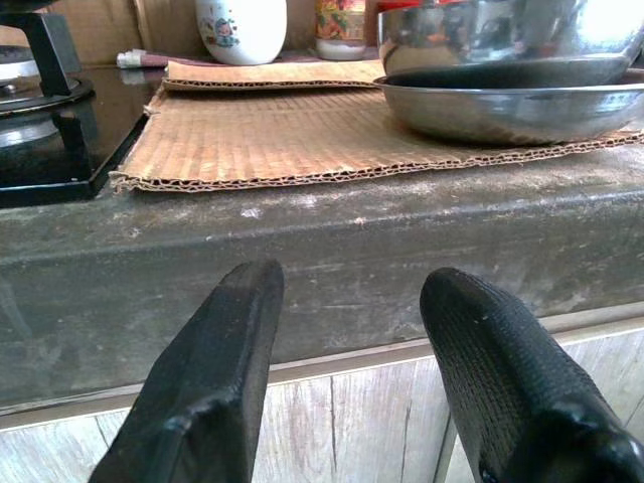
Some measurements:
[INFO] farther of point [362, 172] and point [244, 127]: Point [244, 127]
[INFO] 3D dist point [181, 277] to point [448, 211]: 11.3cm
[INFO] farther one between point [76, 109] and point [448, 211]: Point [76, 109]
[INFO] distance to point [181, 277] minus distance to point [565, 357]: 9.8cm
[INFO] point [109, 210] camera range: 17.0cm
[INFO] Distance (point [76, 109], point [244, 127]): 15.7cm
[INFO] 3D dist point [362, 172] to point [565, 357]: 13.4cm
